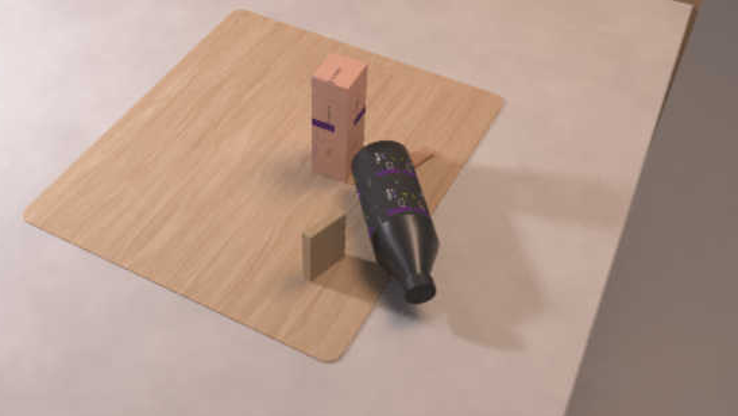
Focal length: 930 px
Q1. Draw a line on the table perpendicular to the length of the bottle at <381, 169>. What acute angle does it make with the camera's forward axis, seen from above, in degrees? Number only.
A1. 78

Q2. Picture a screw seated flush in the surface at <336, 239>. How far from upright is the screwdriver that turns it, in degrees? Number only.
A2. 90

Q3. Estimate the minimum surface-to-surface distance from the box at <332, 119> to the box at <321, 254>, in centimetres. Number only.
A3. 9.5

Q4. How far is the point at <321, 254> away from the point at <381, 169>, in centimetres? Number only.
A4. 10.8

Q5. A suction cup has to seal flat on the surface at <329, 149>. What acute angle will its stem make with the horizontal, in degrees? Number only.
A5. 0

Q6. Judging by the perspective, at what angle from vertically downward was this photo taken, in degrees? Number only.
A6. 43

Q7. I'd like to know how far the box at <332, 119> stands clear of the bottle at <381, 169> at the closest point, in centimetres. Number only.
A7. 0.7

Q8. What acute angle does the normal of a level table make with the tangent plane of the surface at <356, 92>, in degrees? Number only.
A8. 1

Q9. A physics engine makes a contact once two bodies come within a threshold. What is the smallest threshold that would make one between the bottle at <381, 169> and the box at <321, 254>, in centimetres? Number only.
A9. 2.4

